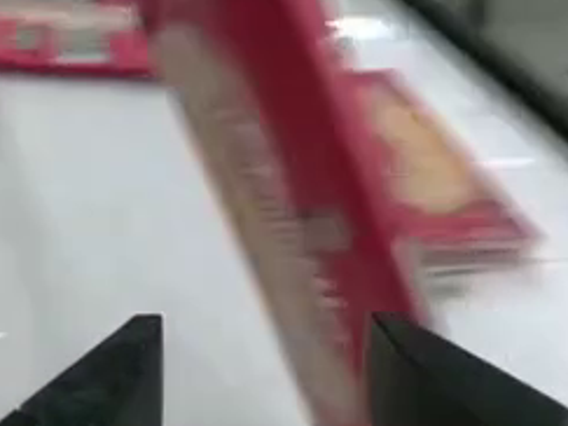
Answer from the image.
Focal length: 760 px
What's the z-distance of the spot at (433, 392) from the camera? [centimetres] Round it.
8 centimetres

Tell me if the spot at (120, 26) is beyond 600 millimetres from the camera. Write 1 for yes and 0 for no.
0

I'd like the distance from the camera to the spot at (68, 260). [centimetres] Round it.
29 centimetres

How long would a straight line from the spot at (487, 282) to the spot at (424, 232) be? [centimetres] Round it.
4 centimetres

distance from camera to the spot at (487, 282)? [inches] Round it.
14 inches

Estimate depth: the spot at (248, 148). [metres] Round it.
0.17 metres

